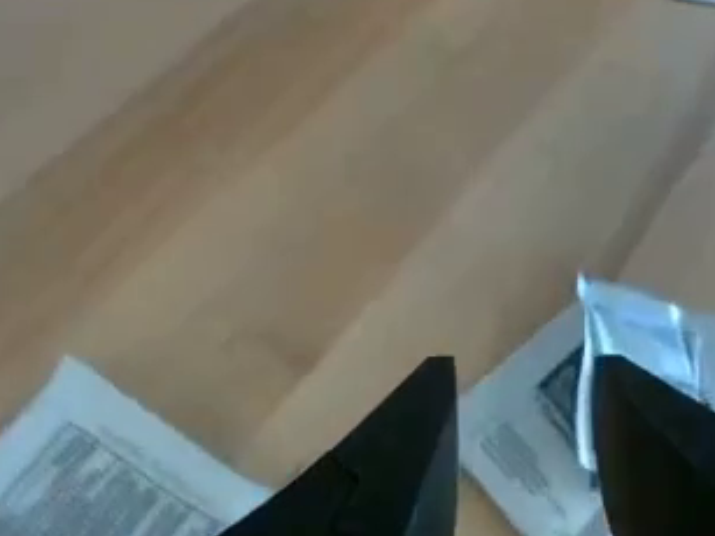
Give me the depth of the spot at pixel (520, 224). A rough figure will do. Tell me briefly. The camera is separated from the spot at pixel (520, 224) by 198 mm.
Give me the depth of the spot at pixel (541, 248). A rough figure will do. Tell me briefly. The camera is separated from the spot at pixel (541, 248) by 196 mm.
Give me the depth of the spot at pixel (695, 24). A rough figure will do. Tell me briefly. The camera is separated from the spot at pixel (695, 24) by 243 mm.
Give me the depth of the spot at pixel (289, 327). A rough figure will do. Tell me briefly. The camera is separated from the spot at pixel (289, 327) by 175 mm.
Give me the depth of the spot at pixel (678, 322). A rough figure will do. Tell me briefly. The camera is separated from the spot at pixel (678, 322) by 194 mm.
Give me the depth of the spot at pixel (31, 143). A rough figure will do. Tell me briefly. The camera is separated from the spot at pixel (31, 143) by 181 mm.
